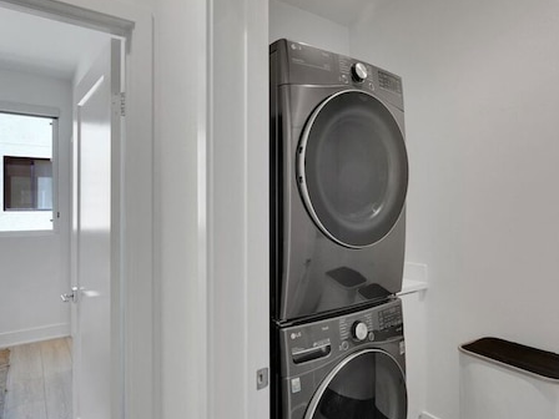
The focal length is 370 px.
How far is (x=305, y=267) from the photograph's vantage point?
3.86 ft

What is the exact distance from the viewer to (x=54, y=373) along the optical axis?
3094 mm

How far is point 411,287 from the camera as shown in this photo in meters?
2.14

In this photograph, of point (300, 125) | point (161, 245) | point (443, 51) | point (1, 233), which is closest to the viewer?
point (300, 125)

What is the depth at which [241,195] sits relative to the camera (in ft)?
3.35

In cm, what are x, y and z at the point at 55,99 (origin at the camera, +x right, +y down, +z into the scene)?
(-233, -115, 375)

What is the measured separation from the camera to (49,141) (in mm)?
3821

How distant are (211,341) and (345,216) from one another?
1.98 ft

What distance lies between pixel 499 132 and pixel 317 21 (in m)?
1.33

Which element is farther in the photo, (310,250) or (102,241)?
(102,241)

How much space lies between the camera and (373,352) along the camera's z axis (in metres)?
1.40

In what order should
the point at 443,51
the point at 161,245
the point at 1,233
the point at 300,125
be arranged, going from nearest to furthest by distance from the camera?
the point at 300,125 → the point at 161,245 → the point at 443,51 → the point at 1,233

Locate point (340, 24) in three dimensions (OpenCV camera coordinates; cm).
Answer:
(42, -129, 256)

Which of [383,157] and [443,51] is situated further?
[443,51]

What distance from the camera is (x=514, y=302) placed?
1858 mm

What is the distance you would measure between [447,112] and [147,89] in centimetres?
162

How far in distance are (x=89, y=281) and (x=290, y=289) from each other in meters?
1.04

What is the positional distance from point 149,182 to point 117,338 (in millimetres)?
584

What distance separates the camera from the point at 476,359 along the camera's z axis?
5.72 ft

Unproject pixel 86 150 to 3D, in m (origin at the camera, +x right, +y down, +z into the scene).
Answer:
(-0.90, -0.28, 1.71)

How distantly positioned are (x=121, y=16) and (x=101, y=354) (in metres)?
1.30

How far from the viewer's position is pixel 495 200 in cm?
191

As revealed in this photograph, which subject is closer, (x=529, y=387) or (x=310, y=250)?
(x=310, y=250)
